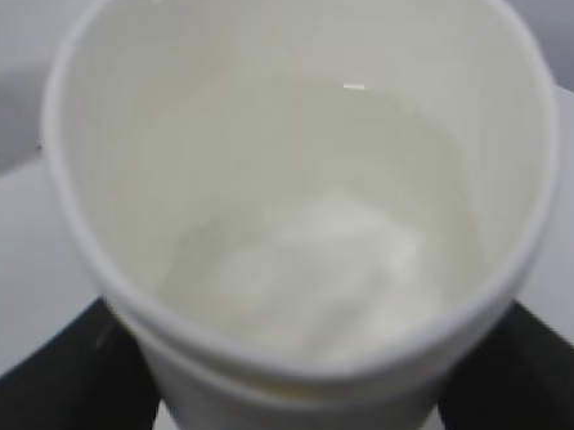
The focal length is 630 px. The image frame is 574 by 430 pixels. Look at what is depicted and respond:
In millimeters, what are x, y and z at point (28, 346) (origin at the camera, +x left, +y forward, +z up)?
(69, 176, -35)

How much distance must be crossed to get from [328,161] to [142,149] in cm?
4.2

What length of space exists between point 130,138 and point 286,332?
0.216 feet

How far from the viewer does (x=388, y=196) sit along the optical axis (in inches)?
5.37

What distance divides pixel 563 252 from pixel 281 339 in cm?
11.5

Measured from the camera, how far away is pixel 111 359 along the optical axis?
0.090 m

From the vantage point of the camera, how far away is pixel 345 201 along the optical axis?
14.3 centimetres

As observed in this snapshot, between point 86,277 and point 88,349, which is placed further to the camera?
point 86,277

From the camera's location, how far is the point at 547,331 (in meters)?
0.093

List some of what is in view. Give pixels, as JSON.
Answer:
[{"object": "cup", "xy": [212, 395]}]

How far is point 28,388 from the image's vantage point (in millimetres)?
79

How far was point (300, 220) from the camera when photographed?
14.9 centimetres

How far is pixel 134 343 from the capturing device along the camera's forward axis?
99 millimetres

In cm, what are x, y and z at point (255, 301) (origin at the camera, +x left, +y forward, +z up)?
(0.7, 15.3, -2.1)

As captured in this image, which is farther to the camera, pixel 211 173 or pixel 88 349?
pixel 211 173

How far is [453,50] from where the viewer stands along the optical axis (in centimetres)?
10.2

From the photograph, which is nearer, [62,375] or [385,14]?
[62,375]

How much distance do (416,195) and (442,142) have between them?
0.017 metres
